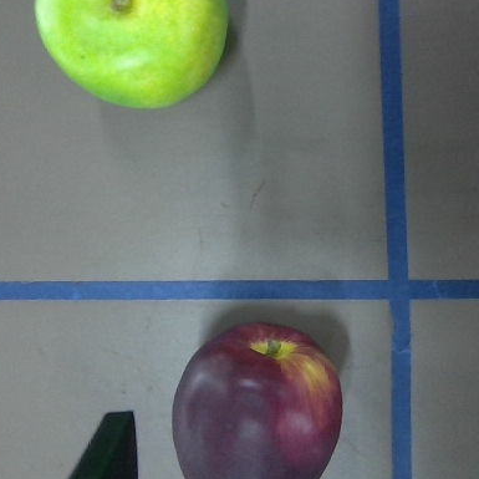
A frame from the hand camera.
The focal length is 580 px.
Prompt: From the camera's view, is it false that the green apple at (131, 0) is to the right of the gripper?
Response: yes

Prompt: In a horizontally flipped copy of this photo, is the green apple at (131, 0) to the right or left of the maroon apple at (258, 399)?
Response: right

